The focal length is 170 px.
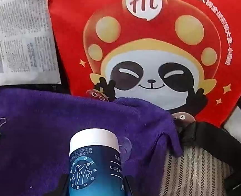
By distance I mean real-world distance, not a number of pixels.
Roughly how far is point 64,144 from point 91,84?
3.29 inches

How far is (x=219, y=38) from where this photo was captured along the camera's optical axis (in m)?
0.14

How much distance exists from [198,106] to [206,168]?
0.259 ft

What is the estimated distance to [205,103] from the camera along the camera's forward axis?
192 millimetres

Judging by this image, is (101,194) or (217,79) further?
(217,79)

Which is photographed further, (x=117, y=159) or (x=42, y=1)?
(x=42, y=1)

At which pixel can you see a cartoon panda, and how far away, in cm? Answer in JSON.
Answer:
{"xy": [157, 29], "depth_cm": 15.3}

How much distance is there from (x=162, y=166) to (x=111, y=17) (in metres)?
0.15

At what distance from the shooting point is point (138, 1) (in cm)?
14.1

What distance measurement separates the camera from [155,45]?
16.3 cm

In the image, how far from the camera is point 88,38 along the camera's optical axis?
177 millimetres

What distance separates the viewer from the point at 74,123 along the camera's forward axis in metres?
0.22

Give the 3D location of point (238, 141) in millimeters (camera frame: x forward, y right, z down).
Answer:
(183, 159, 46)

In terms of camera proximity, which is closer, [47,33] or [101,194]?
[101,194]

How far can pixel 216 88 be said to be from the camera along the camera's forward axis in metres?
0.17

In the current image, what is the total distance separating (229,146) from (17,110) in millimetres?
312

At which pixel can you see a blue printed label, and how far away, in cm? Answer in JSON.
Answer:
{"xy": [96, 183], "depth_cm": 8.1}

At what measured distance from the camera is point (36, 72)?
0.699 ft

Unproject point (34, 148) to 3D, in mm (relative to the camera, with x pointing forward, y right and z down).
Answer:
(194, -111, 63)
